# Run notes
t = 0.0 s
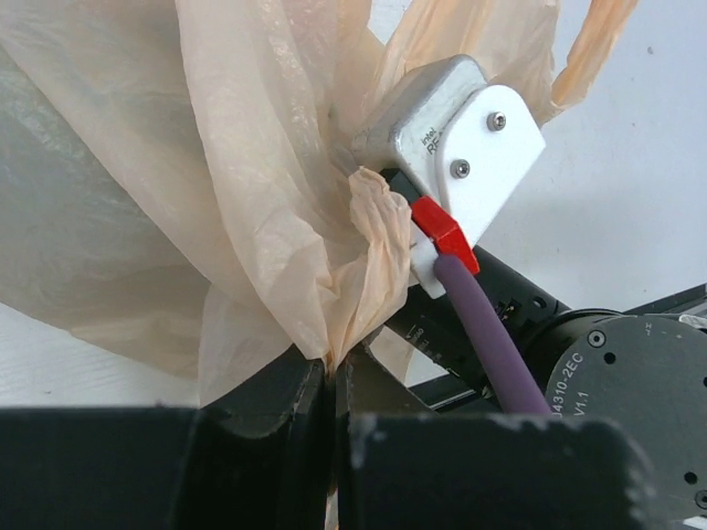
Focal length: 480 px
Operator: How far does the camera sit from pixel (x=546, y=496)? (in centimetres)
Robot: 2.9 centimetres
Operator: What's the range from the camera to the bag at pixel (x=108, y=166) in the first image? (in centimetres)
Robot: 25.7 centimetres
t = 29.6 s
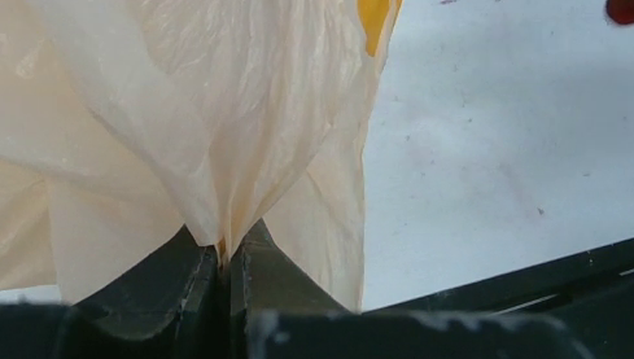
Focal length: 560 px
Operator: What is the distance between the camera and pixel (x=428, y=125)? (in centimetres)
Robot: 38.7 centimetres
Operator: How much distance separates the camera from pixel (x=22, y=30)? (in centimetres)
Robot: 25.6 centimetres
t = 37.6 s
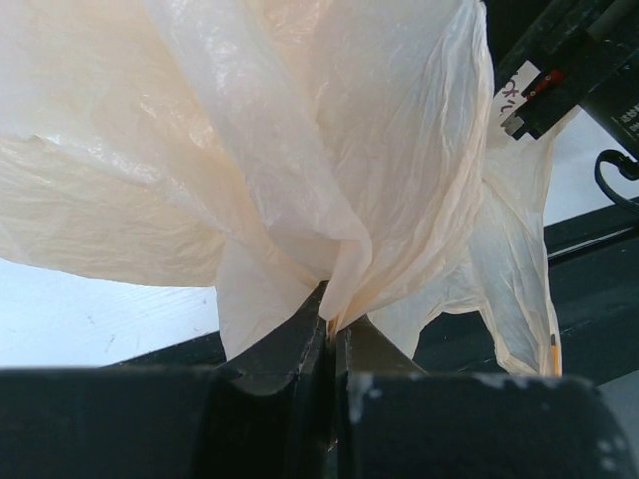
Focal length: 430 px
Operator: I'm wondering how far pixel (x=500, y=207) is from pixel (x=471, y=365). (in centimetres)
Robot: 16.2 centimetres
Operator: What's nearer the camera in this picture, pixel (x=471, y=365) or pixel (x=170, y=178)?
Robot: pixel (x=170, y=178)
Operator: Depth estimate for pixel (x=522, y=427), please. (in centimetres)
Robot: 2.9 centimetres
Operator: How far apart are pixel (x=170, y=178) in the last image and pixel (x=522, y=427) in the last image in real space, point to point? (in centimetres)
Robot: 21.8 centimetres
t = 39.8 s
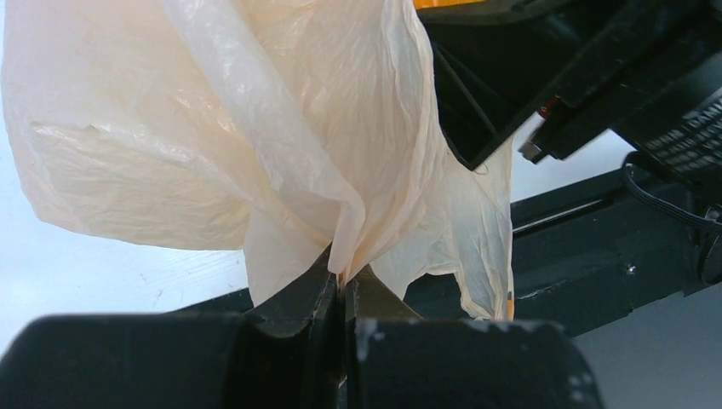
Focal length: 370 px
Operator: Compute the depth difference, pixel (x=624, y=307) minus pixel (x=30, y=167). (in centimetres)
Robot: 16.0 centimetres
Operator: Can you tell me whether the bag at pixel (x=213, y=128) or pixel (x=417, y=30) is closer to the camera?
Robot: pixel (x=417, y=30)
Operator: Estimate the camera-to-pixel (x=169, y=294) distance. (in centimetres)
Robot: 29.6 centimetres
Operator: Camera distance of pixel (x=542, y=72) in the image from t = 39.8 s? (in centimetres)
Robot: 11.7 centimetres
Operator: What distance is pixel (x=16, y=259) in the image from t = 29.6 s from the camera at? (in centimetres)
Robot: 27.3 centimetres
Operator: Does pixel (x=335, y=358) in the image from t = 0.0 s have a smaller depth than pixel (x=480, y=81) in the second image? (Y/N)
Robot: Y
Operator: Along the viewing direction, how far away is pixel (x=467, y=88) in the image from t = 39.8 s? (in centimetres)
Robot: 14.7 centimetres
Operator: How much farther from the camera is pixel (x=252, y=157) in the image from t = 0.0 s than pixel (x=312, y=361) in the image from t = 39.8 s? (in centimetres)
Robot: 6.9 centimetres
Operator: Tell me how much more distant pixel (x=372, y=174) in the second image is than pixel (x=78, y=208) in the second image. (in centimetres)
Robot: 11.0 centimetres
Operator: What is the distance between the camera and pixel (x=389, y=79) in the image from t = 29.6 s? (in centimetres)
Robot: 37.2 centimetres
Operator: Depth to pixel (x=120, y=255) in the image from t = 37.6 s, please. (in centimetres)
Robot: 25.6 centimetres
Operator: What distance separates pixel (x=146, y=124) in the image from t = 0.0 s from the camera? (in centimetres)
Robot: 26.0 centimetres
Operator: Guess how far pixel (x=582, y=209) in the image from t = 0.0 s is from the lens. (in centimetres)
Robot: 53.2 centimetres
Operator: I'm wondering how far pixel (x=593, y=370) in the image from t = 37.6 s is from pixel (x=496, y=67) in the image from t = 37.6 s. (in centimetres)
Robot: 33.8 centimetres
